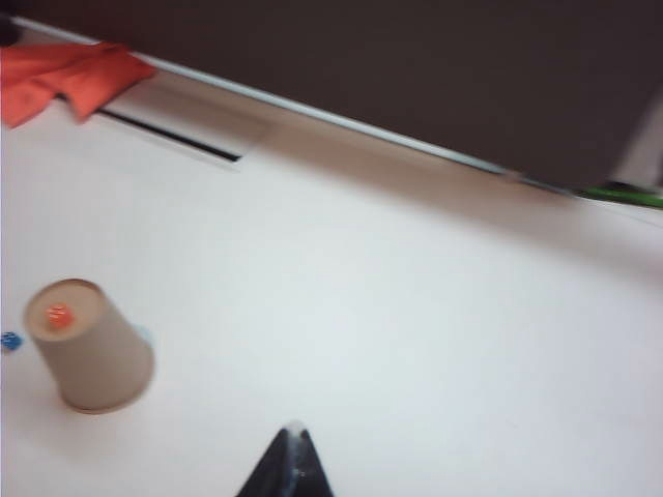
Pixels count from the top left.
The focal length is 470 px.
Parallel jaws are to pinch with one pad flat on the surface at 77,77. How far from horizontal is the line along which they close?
about 80 degrees
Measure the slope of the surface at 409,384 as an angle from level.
about 0 degrees
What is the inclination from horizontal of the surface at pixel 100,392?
about 80 degrees
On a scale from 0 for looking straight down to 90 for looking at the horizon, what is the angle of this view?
about 41 degrees
